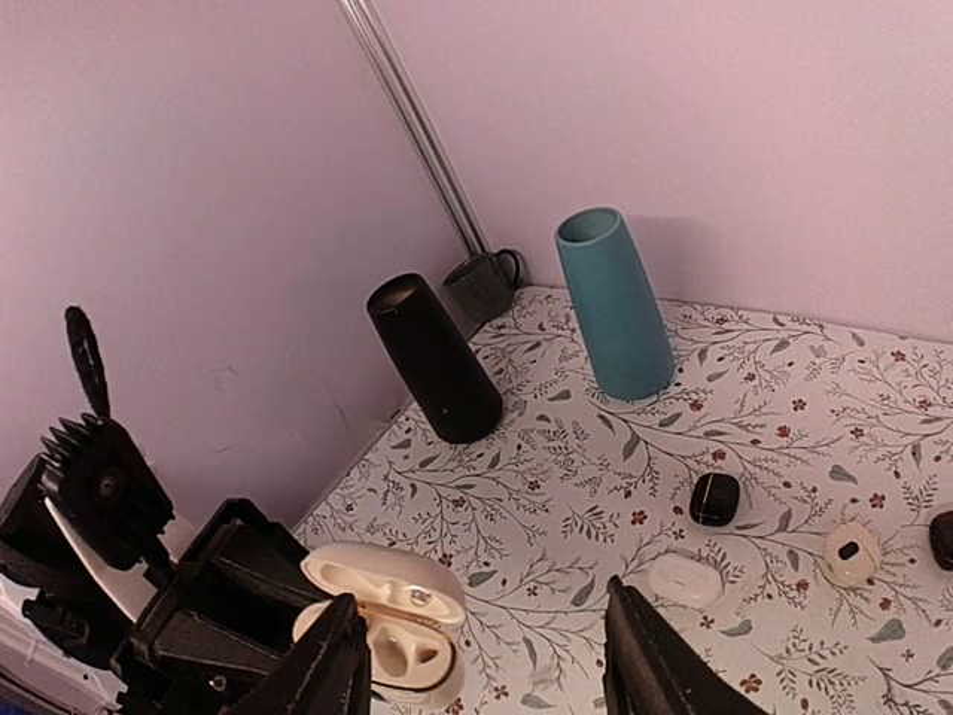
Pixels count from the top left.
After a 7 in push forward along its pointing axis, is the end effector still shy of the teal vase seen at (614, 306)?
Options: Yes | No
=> Yes
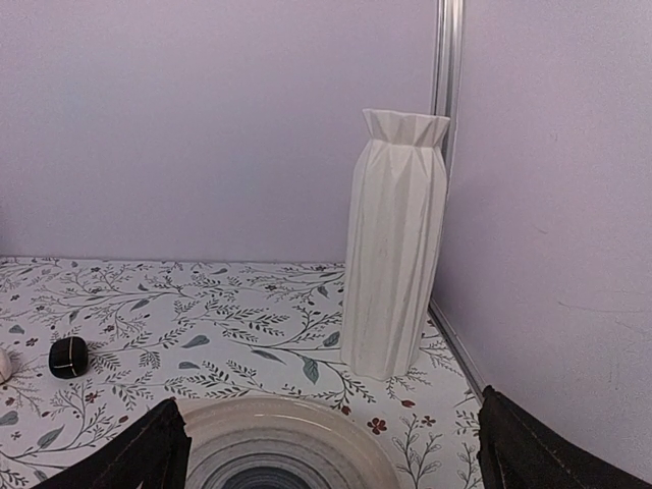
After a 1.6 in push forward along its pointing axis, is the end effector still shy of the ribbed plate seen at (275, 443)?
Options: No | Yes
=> Yes
